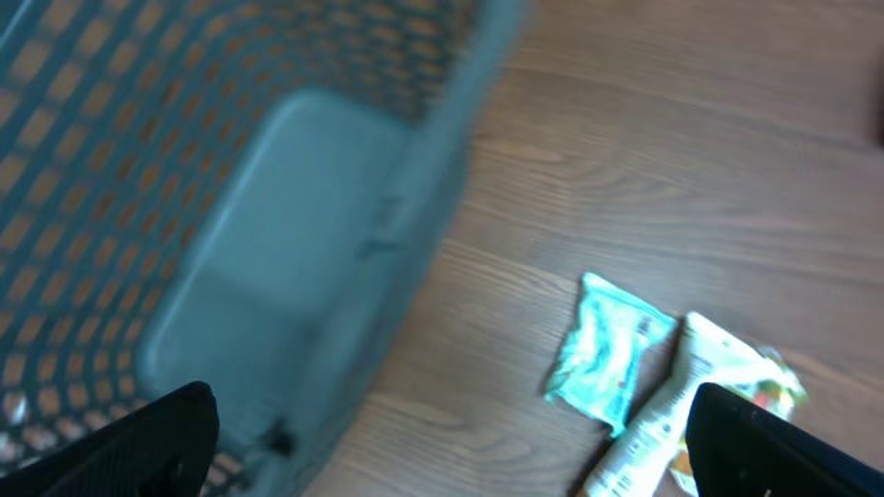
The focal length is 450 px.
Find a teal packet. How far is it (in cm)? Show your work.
Pixel: (622, 325)
Opposite edges: (576, 408), (632, 295)
Size in pixels = sqrt((632 - 576)^2 + (408 - 295)^2) = 126 px
Physical size: about 11.6 cm
Depth = focal length * physical size / size in pixels = 450 * 11.6 / 126 = 41.4 cm
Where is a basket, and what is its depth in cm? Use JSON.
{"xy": [235, 133], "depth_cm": 45.3}
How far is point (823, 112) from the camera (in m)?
0.44
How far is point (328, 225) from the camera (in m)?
0.47
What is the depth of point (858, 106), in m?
0.43
